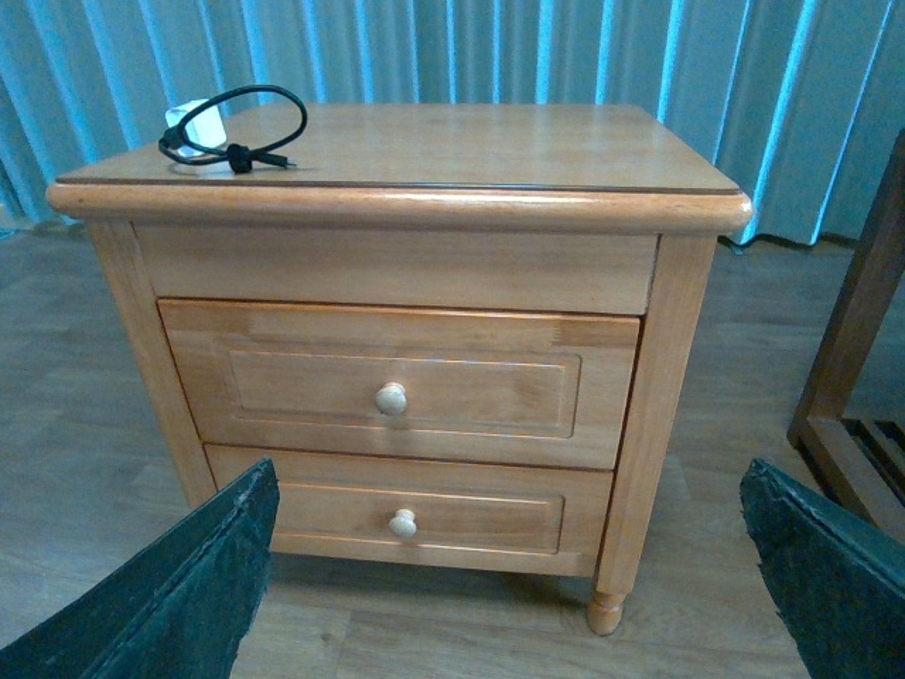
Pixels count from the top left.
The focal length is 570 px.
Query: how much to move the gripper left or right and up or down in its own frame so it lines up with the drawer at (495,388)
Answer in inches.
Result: 0.9 in to the right, 7.1 in down
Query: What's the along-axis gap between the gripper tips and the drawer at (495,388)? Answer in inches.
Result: 11.5 in
